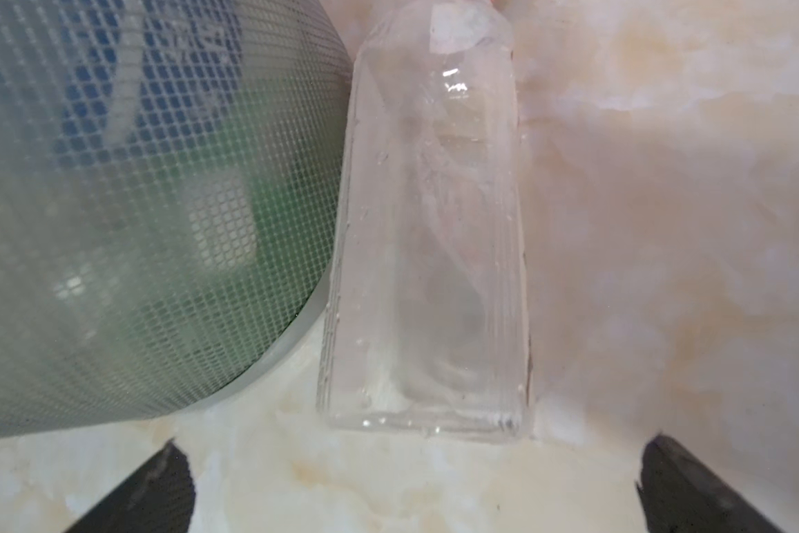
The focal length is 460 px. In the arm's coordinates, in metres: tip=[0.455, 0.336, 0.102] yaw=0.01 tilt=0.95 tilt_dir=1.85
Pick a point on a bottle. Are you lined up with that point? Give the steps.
Bottle: at (427, 357)
Going straight down, the gripper lands at: (490, 448)
Gap right in the image ≈ -0.004 m
Gap up in the image ≈ 0.022 m
Image right, in the arm's axes = (cos(yaw), sin(yaw)) = (cos(0.01), sin(0.01)) = (1.000, 0.010)
Image up, in the arm's axes = (-sin(yaw), cos(yaw)) = (-0.010, 1.000)
Move = gap right × image right + gap up × image up = -0.004 × (1.000, 0.010) + 0.022 × (-0.010, 1.000) = (-0.004, 0.022) m
Goal = tip + move = (0.455, 0.336) + (-0.004, 0.022) = (0.451, 0.358) m
Distance to move = √((-0.004)² + 0.022²) = 0.022 m
Lined up (within 0.02 m)? 0.022 ≥ 0.02, so no
